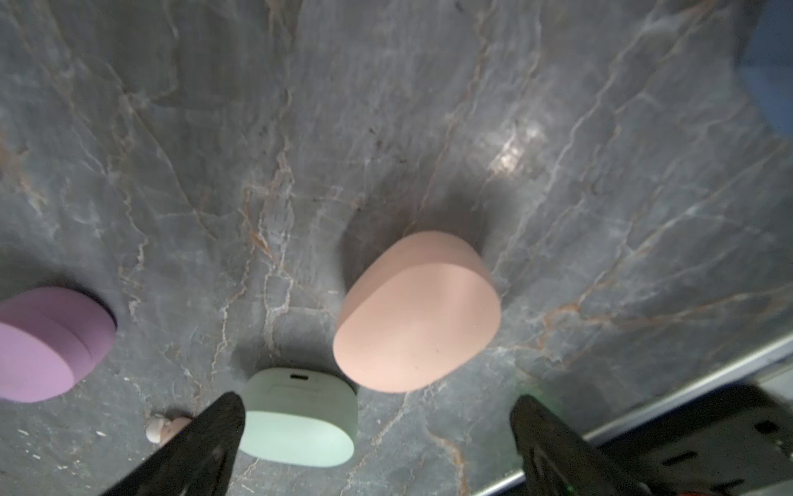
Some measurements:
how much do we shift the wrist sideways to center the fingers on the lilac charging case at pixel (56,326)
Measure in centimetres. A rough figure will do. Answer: left 12
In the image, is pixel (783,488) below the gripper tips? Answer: yes
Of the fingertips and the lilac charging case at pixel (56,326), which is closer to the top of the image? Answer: the lilac charging case at pixel (56,326)
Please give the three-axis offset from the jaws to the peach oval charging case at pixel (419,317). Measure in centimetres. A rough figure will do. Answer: right 1 / up 3 / forward 0
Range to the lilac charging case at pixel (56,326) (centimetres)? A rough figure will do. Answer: 11
